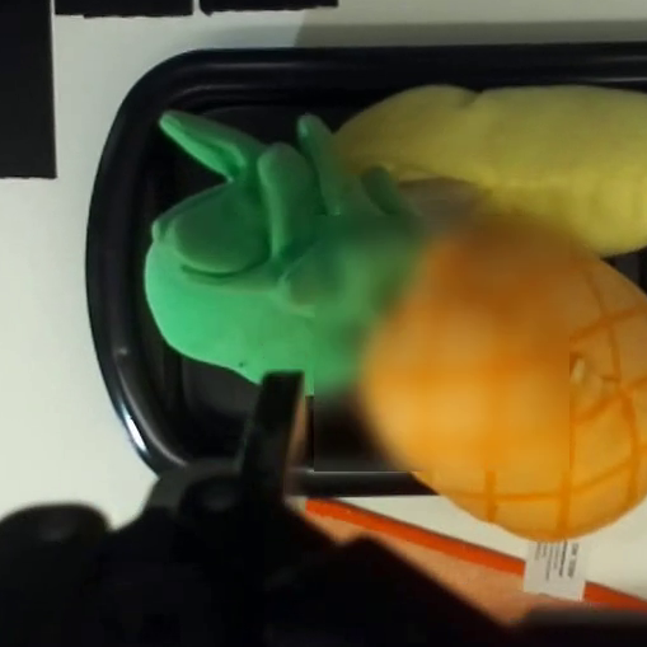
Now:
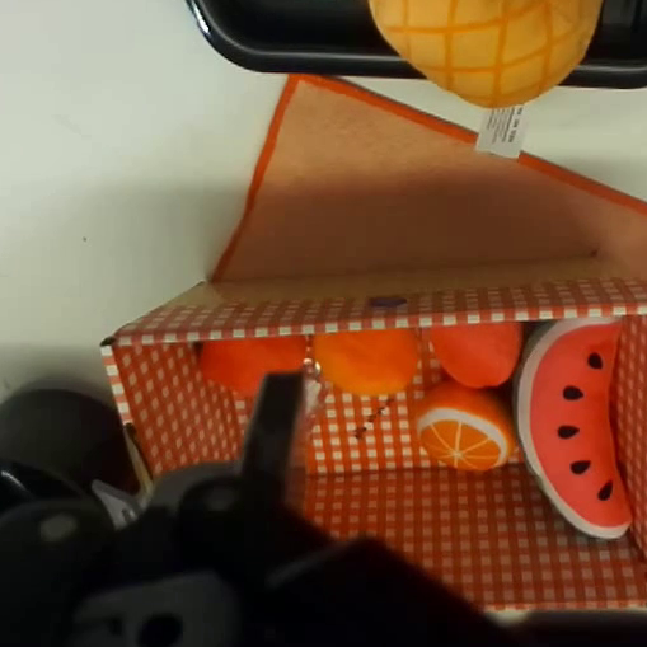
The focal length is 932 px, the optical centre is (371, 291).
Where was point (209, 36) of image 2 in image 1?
[144, 452]
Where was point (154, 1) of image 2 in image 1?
[77, 413]
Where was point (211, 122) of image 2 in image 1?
hidden
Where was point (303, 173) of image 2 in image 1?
hidden
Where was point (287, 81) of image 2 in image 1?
hidden
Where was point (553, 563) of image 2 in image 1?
out of view
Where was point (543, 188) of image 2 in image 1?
hidden
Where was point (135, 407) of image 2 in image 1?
out of view
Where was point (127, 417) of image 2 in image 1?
out of view
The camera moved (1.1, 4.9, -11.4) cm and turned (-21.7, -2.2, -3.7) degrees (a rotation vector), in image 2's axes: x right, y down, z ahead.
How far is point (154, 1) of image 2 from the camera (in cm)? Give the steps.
Same point in image 1: (77, 413)
Lens distortion: small
With the camera's turn undone = (77, 413) rotated by (21.7, 2.2, 3.7) degrees = (113, 37)
Disparity in x = 113 - 154 = -41 px
Pixels from centre = 113 - 371 = -258 px
Depth = (focal length · move right - pixels from centre · move ahead) / disparity = (932 · 1.1 - (-258) · (-11.4)) / (-41) = (1025.2 - 2941.2) / (-41) = -1916 / (-41) = 46.7 cm
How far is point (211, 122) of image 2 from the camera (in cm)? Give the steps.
Same point in image 1: hidden, so can't triangulate
Depth by eye ≈ 48.7 cm
